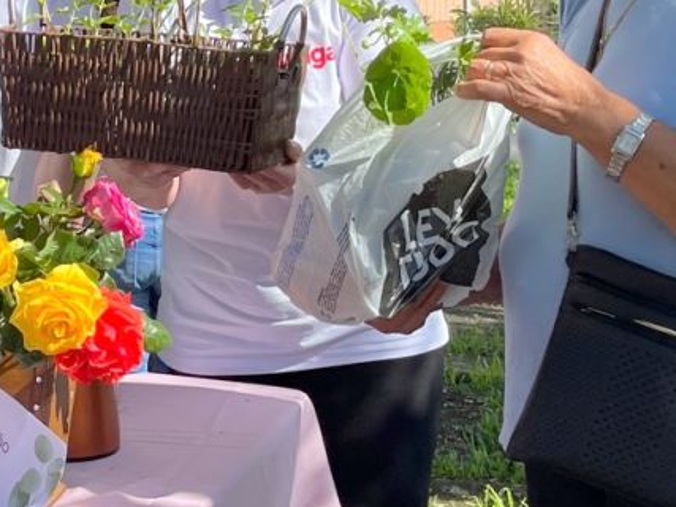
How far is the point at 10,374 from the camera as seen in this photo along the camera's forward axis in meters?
2.10

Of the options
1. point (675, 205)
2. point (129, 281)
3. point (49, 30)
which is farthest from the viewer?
point (129, 281)

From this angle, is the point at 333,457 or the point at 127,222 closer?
the point at 127,222

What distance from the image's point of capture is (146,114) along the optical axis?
2.37 meters

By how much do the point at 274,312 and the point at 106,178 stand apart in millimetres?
391

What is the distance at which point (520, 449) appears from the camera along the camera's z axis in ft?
7.23

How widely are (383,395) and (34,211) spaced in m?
0.85

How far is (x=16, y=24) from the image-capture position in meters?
2.53

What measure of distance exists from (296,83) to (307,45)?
37 centimetres

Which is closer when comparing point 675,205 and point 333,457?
point 675,205

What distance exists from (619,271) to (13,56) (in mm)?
948

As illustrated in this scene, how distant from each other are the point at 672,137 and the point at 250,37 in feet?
2.13

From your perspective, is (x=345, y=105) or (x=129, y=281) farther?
(x=129, y=281)

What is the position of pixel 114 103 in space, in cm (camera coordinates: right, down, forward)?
(-33, -22, 239)

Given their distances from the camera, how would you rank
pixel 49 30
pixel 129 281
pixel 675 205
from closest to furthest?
1. pixel 675 205
2. pixel 49 30
3. pixel 129 281

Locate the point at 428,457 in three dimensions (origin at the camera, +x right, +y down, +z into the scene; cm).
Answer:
(15, 35, 292)

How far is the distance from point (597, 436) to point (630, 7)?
55cm

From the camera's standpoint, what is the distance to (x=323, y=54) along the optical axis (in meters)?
2.76

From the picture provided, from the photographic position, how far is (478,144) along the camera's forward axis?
2.34 m

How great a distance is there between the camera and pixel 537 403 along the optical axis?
2.17m

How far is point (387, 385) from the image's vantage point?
9.28 ft

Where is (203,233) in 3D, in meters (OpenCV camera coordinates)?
(-0.23, -0.03, 2.77)

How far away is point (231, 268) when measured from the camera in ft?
9.07
